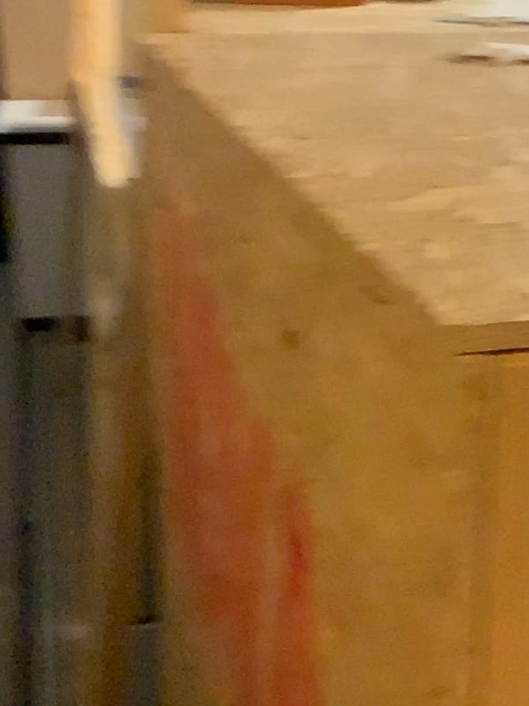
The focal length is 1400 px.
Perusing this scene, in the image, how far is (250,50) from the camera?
1422 mm

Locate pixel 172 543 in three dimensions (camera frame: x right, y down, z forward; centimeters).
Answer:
(-10, 20, 150)

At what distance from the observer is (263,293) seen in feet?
3.10

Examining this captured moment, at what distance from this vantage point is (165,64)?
1.36 meters

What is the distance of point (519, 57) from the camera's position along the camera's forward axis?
1369 millimetres

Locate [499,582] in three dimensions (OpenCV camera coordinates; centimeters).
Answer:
(11, 10, 63)

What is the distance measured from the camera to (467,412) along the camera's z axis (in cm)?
61

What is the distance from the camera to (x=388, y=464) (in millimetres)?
694

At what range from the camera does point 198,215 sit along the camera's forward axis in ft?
3.88

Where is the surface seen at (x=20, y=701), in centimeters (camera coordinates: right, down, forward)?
(-45, 65, 269)

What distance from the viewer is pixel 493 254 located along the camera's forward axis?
2.34 feet

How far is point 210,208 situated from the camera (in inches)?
44.2
